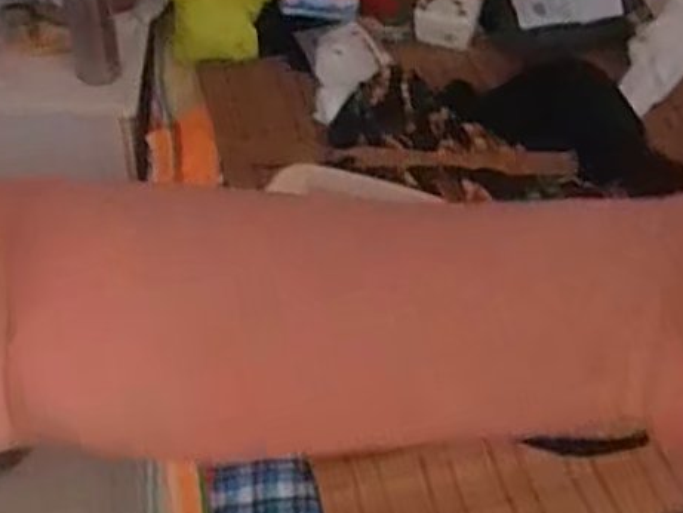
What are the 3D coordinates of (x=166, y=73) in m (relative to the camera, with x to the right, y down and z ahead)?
(-0.316, -0.328, 1.520)

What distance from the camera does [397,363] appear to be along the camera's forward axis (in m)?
0.23

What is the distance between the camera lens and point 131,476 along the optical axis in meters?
0.95

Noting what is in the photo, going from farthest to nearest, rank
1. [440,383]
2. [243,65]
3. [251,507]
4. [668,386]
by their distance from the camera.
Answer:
[243,65]
[251,507]
[440,383]
[668,386]

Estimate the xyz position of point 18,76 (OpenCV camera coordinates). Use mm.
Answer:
(-552, -307, 1419)

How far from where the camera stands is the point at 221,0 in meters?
1.56

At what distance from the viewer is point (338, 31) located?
151.9 cm

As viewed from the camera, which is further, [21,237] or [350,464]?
[350,464]

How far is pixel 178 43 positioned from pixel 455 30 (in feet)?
1.66

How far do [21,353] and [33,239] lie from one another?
0.113ft

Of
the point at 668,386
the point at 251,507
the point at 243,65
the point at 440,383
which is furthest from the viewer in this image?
the point at 243,65

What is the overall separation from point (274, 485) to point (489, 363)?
30.52 inches

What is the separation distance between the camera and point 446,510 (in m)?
0.96

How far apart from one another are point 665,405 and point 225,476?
807mm

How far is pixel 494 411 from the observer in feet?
0.75

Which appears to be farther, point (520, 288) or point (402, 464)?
point (402, 464)

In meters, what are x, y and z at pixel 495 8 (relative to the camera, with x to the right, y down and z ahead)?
(0.279, -0.457, 1.613)

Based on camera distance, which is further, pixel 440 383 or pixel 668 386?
pixel 440 383

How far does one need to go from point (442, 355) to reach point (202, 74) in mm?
1378

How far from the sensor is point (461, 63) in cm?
158.3

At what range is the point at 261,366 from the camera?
0.776 feet

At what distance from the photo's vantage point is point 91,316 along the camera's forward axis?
242 mm

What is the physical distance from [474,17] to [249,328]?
4.847 ft
